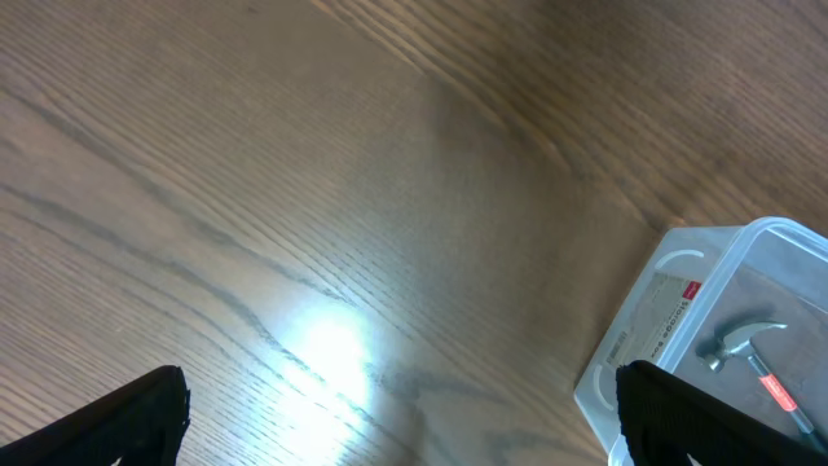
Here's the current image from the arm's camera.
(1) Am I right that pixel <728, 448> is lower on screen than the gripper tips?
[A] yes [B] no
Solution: A
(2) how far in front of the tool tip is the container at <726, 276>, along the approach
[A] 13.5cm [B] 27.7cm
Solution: A
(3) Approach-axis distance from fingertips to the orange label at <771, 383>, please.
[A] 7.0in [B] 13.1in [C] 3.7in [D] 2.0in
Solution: A
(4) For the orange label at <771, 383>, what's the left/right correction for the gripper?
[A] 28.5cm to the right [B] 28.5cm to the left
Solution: A
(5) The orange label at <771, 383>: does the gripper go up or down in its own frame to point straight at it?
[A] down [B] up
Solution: A
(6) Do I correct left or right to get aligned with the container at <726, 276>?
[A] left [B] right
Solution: B
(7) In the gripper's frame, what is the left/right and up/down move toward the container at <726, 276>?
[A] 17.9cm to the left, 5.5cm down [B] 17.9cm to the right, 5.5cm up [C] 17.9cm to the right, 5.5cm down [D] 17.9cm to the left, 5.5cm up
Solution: C
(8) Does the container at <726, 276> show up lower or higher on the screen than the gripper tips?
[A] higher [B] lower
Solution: A
